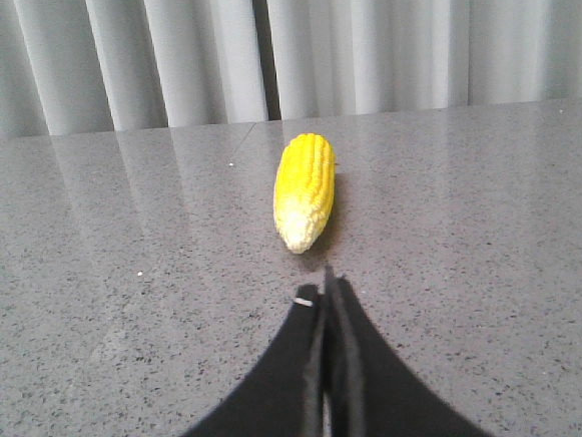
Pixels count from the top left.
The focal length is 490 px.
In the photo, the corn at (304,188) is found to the left of the gripper.
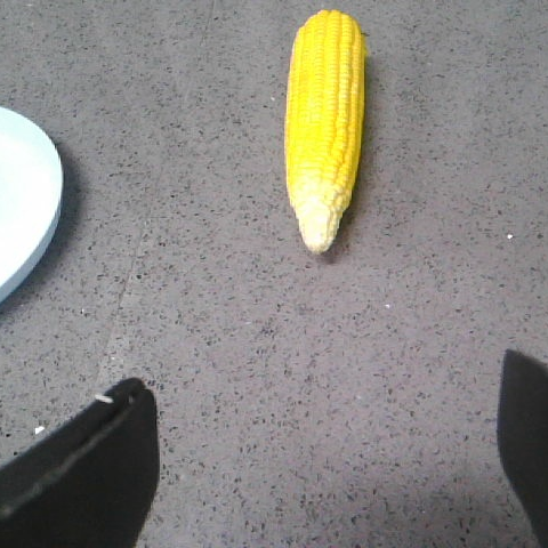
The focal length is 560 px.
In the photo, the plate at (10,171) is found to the left of the gripper.
